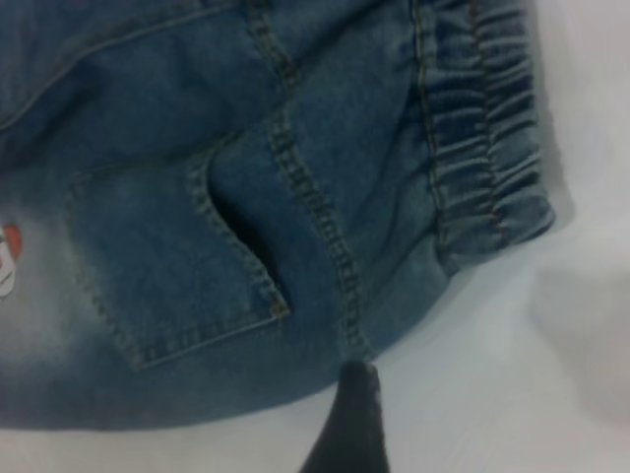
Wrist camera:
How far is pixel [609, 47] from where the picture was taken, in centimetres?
I'd estimate 21.1 cm.
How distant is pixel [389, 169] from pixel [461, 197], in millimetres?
That's roughly 33 mm.
